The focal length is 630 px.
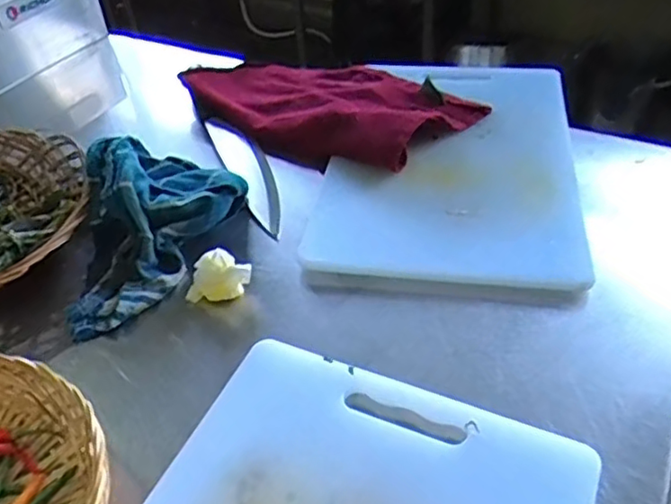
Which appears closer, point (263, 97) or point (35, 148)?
point (35, 148)

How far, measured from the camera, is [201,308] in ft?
1.57

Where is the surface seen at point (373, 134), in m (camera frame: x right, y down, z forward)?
(0.035, -0.106, 0.565)

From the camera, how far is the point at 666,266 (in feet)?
3.34

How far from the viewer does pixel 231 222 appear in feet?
1.81

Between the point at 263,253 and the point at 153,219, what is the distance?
91 mm

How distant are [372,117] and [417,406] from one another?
28.3 centimetres

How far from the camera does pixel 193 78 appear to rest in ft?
2.19

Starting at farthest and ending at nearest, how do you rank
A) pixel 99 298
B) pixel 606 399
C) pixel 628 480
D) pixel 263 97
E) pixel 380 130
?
pixel 263 97
pixel 380 130
pixel 99 298
pixel 606 399
pixel 628 480

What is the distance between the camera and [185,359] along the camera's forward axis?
44.4 centimetres

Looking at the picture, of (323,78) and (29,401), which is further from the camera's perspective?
(323,78)

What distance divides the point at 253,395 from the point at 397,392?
0.09m

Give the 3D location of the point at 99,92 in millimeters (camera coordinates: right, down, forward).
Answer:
(-324, -219, 858)

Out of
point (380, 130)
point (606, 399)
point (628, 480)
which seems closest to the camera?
point (628, 480)

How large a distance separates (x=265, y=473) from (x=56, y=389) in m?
0.14

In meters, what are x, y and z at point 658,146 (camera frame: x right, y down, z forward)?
(0.349, -0.114, 0.675)

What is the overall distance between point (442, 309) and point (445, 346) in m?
0.04

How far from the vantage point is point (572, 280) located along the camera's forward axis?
0.48m

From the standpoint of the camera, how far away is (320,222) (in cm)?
52.7

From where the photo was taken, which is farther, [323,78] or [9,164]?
[323,78]

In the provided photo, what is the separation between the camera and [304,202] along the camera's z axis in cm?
55.3

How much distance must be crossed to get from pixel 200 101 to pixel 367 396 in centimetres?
39.9

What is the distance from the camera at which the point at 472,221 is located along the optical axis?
0.53 m
